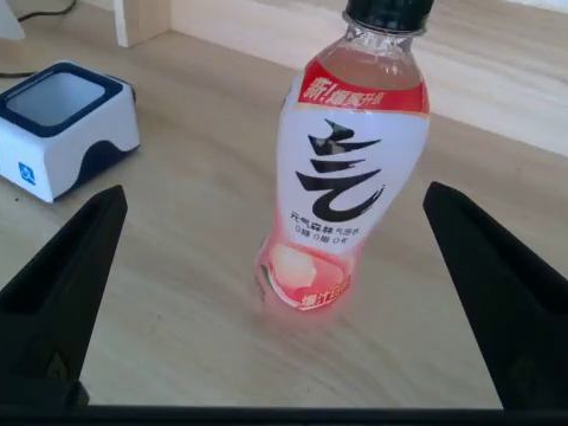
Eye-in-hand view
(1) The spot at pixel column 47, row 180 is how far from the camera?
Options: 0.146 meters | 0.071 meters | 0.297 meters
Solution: 0.297 meters
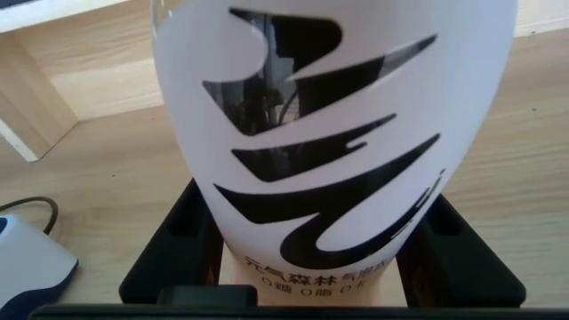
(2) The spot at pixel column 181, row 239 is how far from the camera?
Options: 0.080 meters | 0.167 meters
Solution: 0.080 meters
